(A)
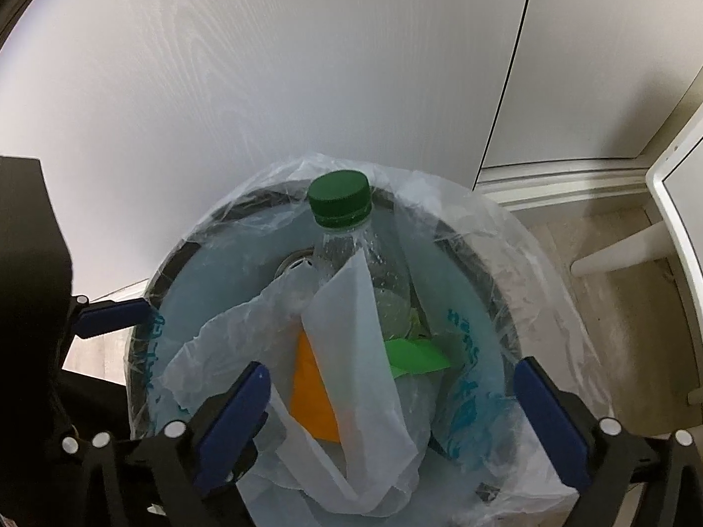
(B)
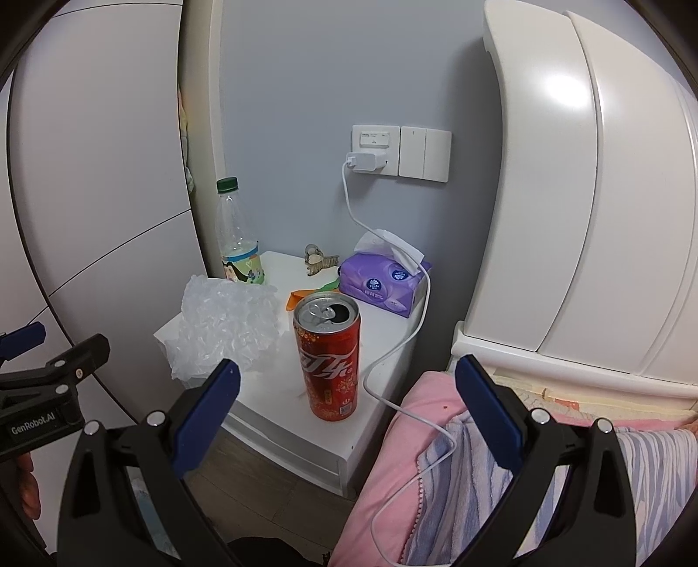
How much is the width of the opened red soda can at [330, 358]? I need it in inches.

2.1 inches

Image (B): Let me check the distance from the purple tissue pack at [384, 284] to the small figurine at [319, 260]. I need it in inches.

6.5 inches

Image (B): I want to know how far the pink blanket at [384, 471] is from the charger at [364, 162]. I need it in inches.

17.3 inches

